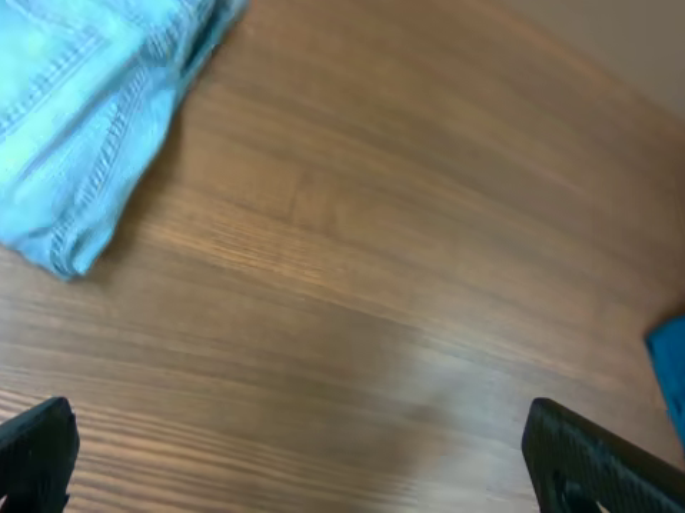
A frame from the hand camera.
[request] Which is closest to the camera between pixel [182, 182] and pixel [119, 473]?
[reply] pixel [119, 473]
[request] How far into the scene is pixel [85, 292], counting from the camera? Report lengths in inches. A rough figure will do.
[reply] 12 inches
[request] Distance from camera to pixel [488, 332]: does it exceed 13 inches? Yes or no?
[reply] yes
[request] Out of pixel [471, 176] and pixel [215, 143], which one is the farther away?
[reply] pixel [471, 176]
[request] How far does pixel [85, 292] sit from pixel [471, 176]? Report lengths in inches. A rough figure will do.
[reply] 14 inches
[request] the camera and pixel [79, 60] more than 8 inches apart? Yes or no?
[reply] yes
